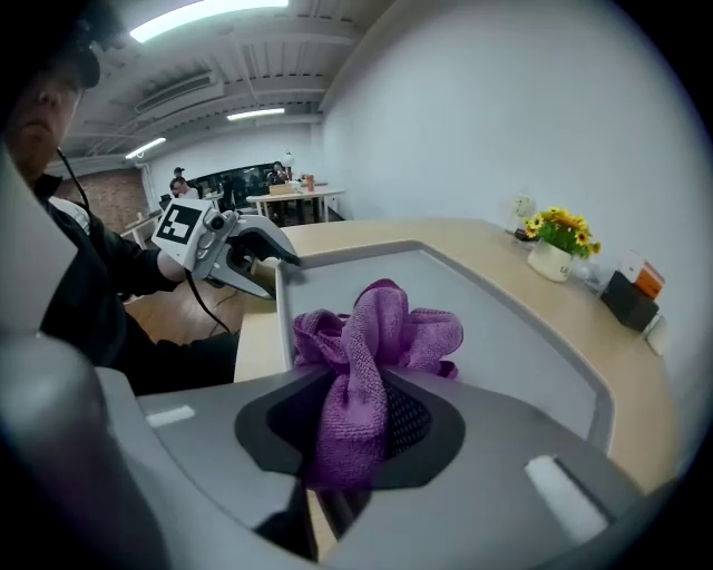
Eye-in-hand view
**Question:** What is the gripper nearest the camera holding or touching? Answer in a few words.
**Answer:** a purple cloth

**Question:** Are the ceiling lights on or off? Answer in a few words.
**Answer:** they are on

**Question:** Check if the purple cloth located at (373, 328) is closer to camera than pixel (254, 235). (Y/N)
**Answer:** Y

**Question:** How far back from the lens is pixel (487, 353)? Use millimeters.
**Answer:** Approximately 130 mm.

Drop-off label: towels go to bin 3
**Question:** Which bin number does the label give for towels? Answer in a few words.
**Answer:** bin 3

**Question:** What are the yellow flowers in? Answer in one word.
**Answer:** pot

